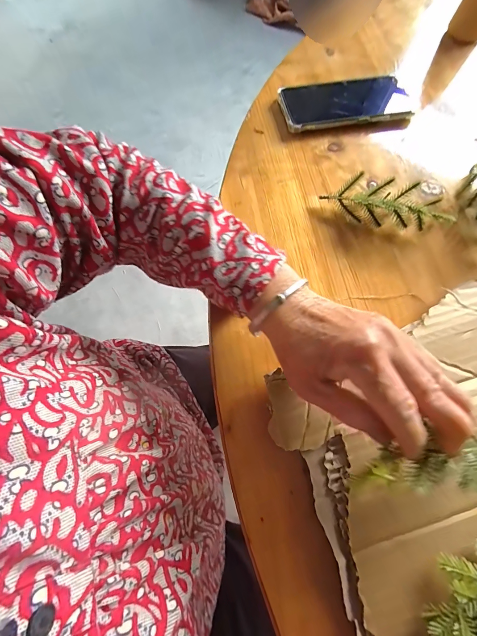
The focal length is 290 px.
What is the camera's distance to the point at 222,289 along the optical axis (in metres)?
0.217

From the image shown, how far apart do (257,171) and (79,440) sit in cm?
32.3

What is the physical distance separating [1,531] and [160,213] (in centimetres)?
20.4

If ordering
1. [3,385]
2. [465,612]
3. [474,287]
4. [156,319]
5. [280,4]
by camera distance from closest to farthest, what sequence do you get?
[3,385] → [465,612] → [474,287] → [156,319] → [280,4]

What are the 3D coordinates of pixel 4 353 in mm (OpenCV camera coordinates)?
(-132, 20, 165)

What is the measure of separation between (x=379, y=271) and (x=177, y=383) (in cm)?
32.4

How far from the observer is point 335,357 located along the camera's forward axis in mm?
167

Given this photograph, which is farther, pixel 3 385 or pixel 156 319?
pixel 156 319

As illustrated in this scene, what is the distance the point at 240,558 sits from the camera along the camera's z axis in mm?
445

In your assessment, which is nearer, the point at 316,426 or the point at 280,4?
the point at 316,426

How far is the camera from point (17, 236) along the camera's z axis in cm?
17.4

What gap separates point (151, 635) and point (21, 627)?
0.068 m

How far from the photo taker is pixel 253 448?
0.235 meters

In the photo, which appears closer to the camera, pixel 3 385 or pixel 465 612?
pixel 3 385

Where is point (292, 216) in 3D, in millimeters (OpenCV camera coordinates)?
(61, -115, 329)

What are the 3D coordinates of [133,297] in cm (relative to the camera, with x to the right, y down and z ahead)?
(-38.4, -7.6, 106.9)

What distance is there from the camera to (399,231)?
0.316m

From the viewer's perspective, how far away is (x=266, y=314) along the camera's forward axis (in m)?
0.209

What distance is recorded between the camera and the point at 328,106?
0.377 m

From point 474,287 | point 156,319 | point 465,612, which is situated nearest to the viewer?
point 465,612

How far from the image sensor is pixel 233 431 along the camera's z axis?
240 mm

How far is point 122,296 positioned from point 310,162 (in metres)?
0.883

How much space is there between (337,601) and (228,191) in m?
0.375
